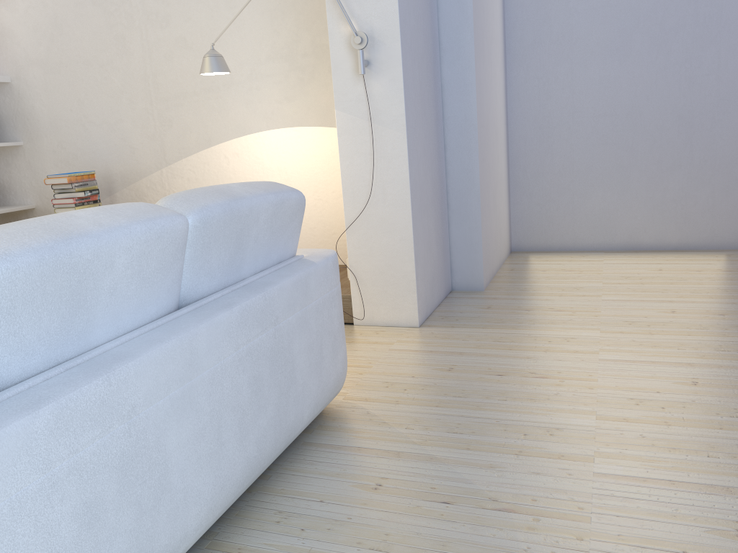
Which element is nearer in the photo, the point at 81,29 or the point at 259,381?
the point at 259,381

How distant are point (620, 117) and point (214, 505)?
12.7 ft

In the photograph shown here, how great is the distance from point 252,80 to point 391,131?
4.50 ft

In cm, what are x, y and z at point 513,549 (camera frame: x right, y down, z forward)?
(34, 64, 149)

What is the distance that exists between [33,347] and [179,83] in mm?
3310

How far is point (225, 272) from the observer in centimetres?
178

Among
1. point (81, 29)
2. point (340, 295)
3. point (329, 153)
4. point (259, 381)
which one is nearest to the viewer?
point (259, 381)

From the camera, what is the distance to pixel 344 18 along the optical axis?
295 cm

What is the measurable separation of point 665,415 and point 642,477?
419 mm

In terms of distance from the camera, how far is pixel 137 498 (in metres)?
1.28

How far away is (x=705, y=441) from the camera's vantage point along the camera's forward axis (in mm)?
1901

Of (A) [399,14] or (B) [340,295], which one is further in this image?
(A) [399,14]

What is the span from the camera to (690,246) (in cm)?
441

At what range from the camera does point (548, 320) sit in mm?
3142

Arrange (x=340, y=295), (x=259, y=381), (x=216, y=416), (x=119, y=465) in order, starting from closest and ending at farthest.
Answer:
(x=119, y=465)
(x=216, y=416)
(x=259, y=381)
(x=340, y=295)

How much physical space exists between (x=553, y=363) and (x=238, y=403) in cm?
144

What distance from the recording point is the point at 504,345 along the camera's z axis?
2832 millimetres

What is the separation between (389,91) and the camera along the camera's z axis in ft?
9.70

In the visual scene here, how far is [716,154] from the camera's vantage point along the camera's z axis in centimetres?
422

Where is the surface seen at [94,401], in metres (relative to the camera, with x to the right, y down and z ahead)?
(-0.50, 0.23, 1.17)

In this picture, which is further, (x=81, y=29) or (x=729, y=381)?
(x=81, y=29)

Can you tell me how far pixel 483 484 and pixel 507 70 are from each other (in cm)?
352

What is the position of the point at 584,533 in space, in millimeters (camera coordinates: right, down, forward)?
(514, 615, 1526)
